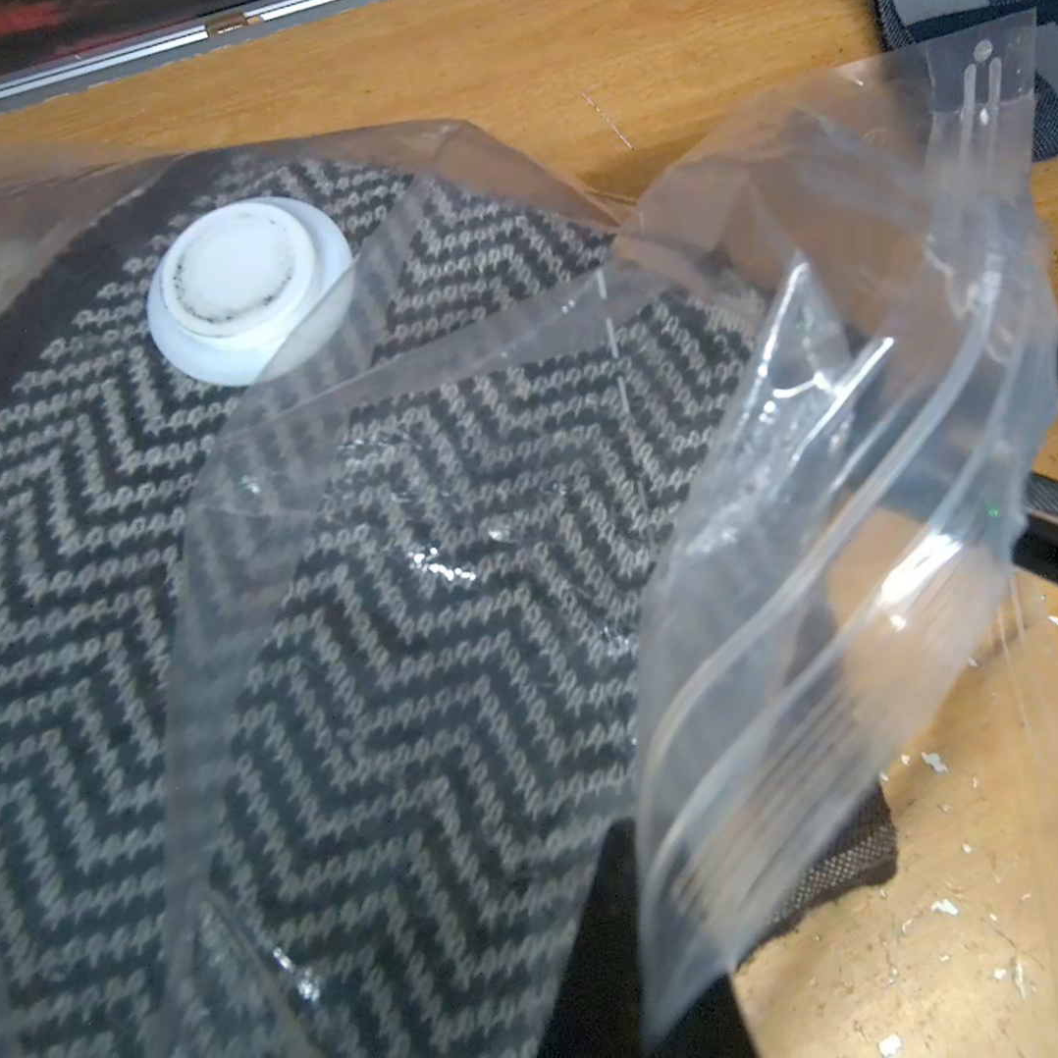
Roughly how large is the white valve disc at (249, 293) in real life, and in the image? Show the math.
Real size ≈ 4.9 cm
Endpoints: (249, 200), (249, 383)
Size in pixels = 383 − 200 = 183 px
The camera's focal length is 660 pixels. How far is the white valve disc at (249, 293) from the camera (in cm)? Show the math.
Depth = focal length × real size ÷ size in pixels = 660 × 4.9 ÷ 183 = 17.7 cm
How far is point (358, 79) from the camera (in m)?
0.390
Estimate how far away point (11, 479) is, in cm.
15.5
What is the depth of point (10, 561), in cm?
14.8
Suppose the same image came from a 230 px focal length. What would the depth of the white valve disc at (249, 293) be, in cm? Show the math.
Depth = focal length × real size ÷ size in pixels = 230 × 4.9 ÷ 183 = 6.2 cm
